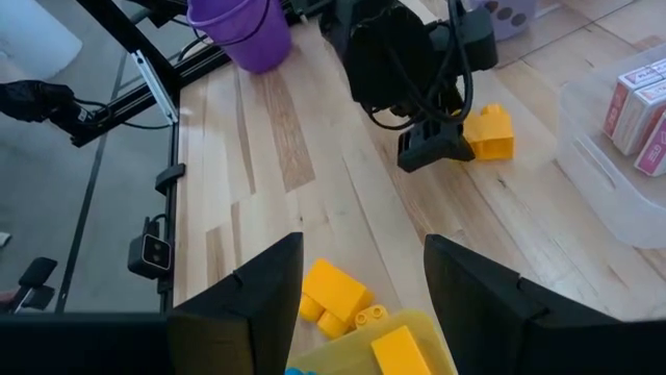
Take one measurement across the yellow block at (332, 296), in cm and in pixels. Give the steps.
Real size ≈ 5.4 cm
Edges: (317, 320), (347, 275)
Apparent size = √((347 − 317)² + (320 − 275)²) = 54 px
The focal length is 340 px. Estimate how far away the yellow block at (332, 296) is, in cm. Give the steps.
Distance = focal length × real size ÷ apparent size = 340 × 5.4 ÷ 54 = 34.0 cm
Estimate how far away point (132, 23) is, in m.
0.631
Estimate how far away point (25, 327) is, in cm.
3.5
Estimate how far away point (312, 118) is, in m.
0.522
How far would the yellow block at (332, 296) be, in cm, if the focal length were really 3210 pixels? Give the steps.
Distance = focal length × real size ÷ apparent size = 3210 × 5.4 ÷ 54 = 321.0 cm
